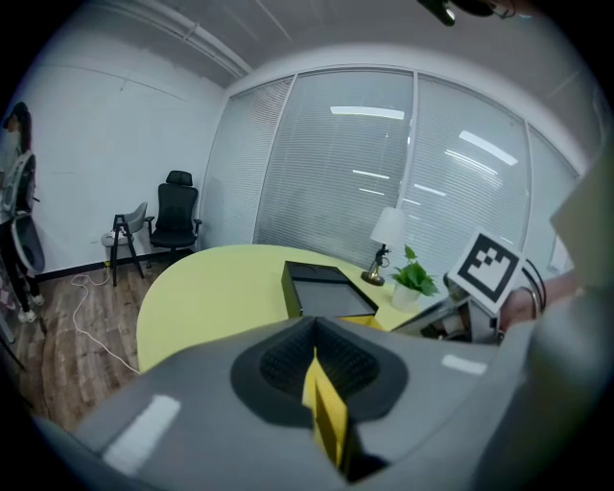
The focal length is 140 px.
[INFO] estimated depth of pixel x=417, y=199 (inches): 30.6
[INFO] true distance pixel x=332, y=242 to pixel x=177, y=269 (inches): 35.2
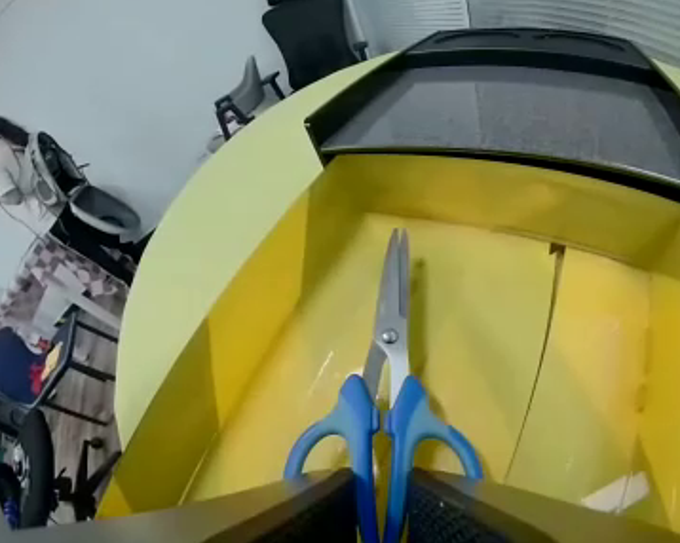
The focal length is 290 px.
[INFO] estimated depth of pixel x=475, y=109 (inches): 5.9
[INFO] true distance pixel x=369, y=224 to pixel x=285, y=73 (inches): 87.8
